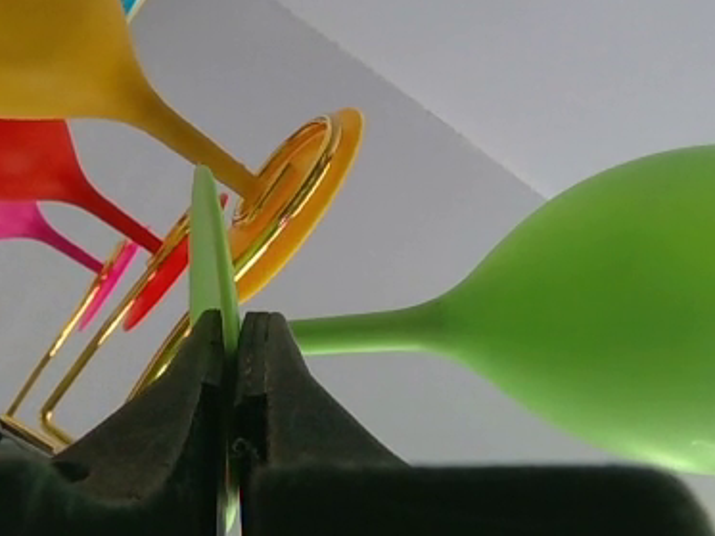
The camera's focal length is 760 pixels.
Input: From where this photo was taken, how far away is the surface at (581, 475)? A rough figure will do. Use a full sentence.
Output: Relative to the camera, the surface at (581, 475) sits at a depth of 4 cm.
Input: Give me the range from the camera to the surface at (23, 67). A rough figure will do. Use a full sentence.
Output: The image puts the surface at (23, 67) at a depth of 18 cm.
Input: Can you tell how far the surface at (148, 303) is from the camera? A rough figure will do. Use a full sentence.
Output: By my estimate, the surface at (148, 303) is 30 cm from the camera.
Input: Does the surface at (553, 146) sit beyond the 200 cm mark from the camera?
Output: No.
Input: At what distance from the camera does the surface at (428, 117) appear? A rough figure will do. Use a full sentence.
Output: The camera's distance to the surface at (428, 117) comes out to 100 cm.
